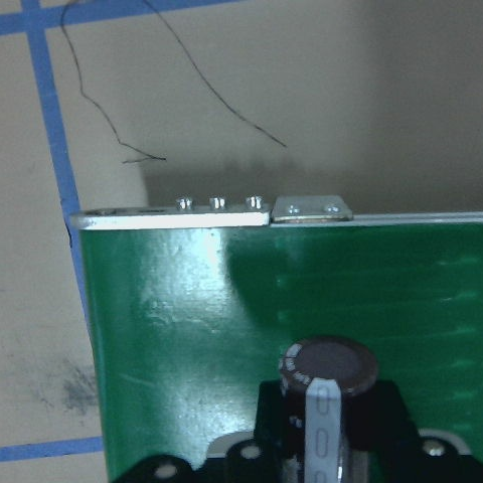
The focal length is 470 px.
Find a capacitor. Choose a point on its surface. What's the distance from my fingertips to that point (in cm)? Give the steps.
Where the fingertips would meet: pixel (326, 410), depth: about 16.0 cm
Capacitor: pixel (329, 371), depth: about 13.9 cm
Forward = object depth - fingertip depth = 13.9 - 16.0 = -2.1 cm
Right of the fingertips: about -0.1 cm
Down from the fingertips: about -1.9 cm
Distance = sqrt(forward^2 + right^2 + down^2) = sqrt((-2.1)^2 + (-0.1)^2 + (-1.9)^2) = 2.8 cm
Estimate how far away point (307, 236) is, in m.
0.188
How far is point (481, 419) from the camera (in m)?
0.201
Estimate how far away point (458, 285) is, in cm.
19.1
